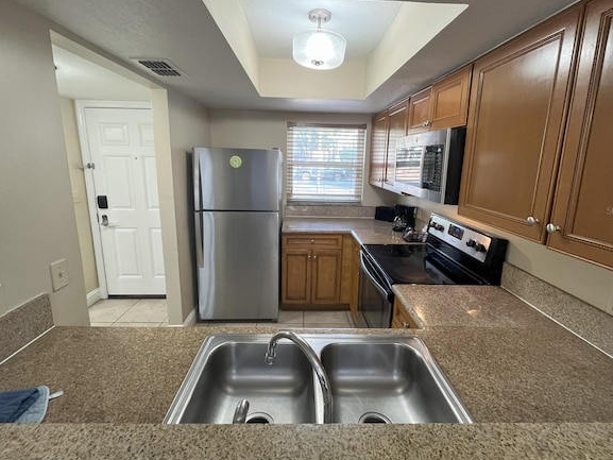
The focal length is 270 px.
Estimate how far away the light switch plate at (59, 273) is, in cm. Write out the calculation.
Edges: (57, 260), (61, 289)
Physical size: about 12.1 cm
Size in the image = sqrt((61 - 57)^2 + (289 - 260)^2) = 29 px
Depth = focal length * physical size / size in the image = 270 * 12.1 / 29 = 112.7 cm
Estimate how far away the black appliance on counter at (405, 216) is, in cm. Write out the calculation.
Edges: (401, 205), (401, 232)
Physical size: about 28.9 cm
Size in the image = 232 - 205 = 27 px
Depth = focal length * physical size / size in the image = 270 * 28.9 / 27 = 289.0 cm
